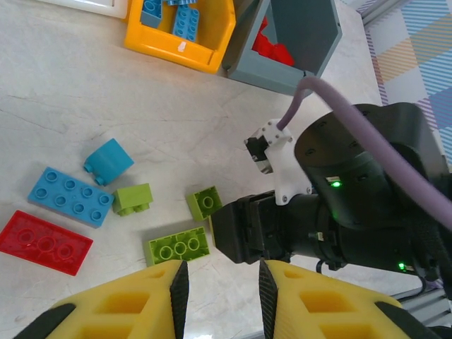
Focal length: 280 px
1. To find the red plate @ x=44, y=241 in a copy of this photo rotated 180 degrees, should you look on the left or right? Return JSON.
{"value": "right"}
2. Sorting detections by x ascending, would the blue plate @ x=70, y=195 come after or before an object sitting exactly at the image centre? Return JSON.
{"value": "before"}
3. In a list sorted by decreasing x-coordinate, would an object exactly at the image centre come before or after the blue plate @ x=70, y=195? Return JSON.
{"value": "before"}
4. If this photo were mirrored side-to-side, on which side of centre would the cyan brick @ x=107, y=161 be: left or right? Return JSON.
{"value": "right"}
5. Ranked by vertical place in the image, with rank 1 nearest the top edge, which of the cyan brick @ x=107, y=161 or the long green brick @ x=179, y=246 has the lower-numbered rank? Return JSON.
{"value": "the cyan brick"}
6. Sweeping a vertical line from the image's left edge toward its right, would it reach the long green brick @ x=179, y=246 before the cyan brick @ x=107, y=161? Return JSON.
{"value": "no"}
